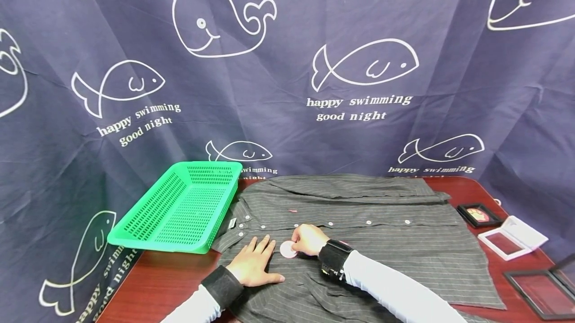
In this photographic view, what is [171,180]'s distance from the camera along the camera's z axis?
0.73 metres

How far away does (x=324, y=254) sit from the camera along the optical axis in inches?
16.83

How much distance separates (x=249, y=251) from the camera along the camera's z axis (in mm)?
512

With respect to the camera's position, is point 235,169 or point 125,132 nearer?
point 125,132

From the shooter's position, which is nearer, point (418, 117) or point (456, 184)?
point (418, 117)

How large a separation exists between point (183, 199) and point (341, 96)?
63.3 centimetres

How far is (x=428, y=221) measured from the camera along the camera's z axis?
57.3 centimetres

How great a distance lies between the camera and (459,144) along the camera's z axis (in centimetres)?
61.0

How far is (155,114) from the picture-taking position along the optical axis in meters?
0.65

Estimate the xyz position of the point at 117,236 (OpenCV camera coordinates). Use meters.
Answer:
(-0.417, 0.212, 0.536)

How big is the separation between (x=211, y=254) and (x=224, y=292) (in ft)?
0.67

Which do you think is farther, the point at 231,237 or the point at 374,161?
the point at 374,161

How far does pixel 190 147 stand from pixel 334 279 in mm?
610

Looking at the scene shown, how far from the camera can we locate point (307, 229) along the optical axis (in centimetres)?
49.1

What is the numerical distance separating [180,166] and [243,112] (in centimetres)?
35.5

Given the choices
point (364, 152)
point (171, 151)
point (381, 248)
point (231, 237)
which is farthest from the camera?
point (171, 151)

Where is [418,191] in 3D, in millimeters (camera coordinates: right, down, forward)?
(407, 100, 634)

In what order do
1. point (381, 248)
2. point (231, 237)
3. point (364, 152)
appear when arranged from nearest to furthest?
point (381, 248), point (231, 237), point (364, 152)

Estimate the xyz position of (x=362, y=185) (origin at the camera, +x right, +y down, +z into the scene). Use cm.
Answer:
(26.4, 8.8, 69.7)

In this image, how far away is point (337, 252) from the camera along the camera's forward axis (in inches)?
16.40

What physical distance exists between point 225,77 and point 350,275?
566 mm

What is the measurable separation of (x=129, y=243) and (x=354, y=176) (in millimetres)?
691

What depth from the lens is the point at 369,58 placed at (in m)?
0.47
